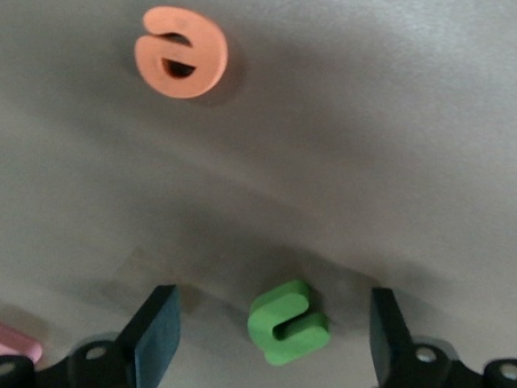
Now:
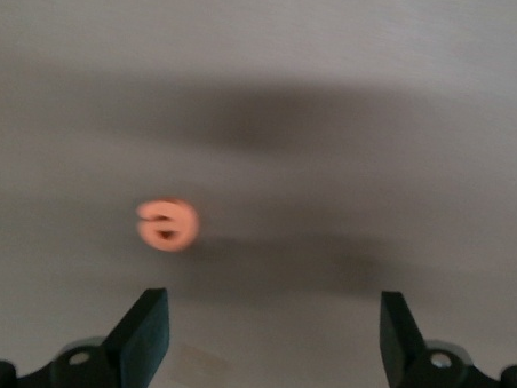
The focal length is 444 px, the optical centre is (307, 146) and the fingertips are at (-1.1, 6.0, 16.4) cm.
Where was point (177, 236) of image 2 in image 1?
[193, 74]
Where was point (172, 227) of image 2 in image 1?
[187, 57]
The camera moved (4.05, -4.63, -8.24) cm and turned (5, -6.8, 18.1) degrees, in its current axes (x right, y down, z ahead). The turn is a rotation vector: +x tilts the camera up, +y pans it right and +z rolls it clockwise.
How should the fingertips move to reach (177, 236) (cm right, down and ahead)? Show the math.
Same point in image 1: (193, 74)
Lens distortion: small
With the camera's turn undone = (193, 74) rotated by (-5, 6.8, -18.1) degrees = (237, 144)
Shift in y = 144 - 236 = -92 px
Pixels from centre = 144 - 146 = -2 px
Depth = (focal length · move down - pixels from centre · move ahead) / shift = (444 · (-4.63) - (-2) · (-8.24)) / (-92) = (-2055.72 - 16.48) / (-92) = -2072.2 / (-92) = 22.5 cm
Right of the camera = (x - centre x) · depth / focal length = (177 - 307) · 22.5 / 444 = -6.6 cm
Down from the camera = (y - centre y) · depth / focal length = (236 - 146) · 22.5 / 444 = 4.6 cm
From the fingertips = (right, down, depth) - fingertips = (-6.6, 4.6, 22.5) - (-1.1, 6.0, 16.4) = (-5.5, -1.4, 6.1) cm
Would closing now pinch that exact spot? no
